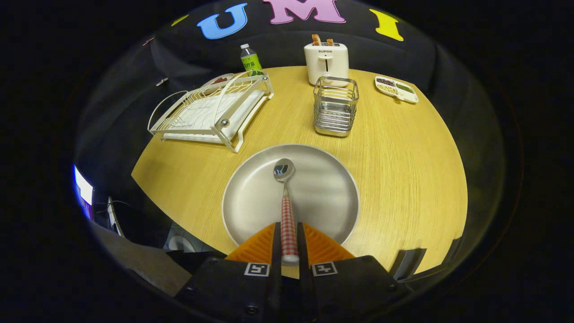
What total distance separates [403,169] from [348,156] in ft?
0.351

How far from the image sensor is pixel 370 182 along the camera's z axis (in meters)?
0.202

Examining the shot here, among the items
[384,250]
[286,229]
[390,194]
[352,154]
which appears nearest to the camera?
[286,229]

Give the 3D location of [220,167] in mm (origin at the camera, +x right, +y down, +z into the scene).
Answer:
(-138, 0, 269)

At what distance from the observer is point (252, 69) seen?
1.282ft

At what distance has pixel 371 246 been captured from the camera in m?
0.151

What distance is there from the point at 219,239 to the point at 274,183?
0.471ft

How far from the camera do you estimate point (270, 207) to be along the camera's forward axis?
0.206 metres

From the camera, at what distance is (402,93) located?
29.5 centimetres

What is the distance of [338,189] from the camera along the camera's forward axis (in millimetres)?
196

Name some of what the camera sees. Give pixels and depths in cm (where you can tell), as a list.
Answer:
- divided snack tray [396, 89]: 30.4 cm
- wire basket [336, 106]
- round wooden tabletop [403, 170]: 19.8 cm
- bottle [250, 59]
- white dish rack [210, 112]
- spoon [287, 202]

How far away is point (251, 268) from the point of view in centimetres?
6.2

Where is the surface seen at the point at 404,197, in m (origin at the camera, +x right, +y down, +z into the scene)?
(0.180, 0.054, 0.175)

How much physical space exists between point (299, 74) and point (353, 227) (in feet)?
1.897

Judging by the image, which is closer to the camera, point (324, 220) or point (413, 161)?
point (324, 220)

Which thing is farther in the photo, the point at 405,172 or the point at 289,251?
the point at 405,172

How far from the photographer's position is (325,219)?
181mm

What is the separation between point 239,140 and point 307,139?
14.2 centimetres
